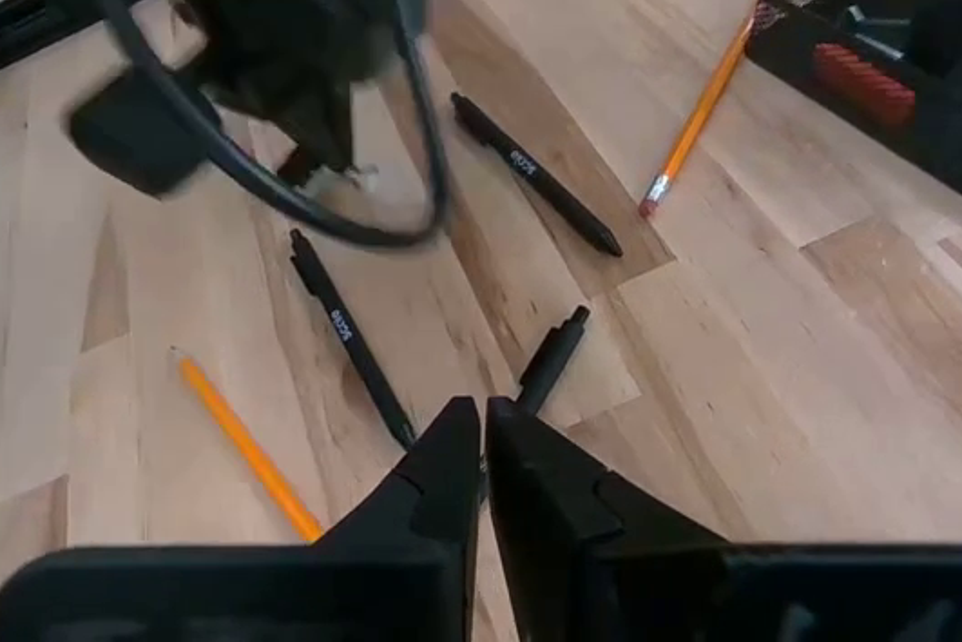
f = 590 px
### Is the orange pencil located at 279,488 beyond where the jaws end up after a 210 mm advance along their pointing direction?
No.

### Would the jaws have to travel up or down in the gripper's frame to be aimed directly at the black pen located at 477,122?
Up.

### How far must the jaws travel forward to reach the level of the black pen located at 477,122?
240 mm.

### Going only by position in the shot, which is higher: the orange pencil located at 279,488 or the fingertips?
The fingertips.

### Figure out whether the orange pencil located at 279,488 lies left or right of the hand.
Left.

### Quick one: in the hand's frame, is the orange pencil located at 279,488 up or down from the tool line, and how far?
100 mm down.

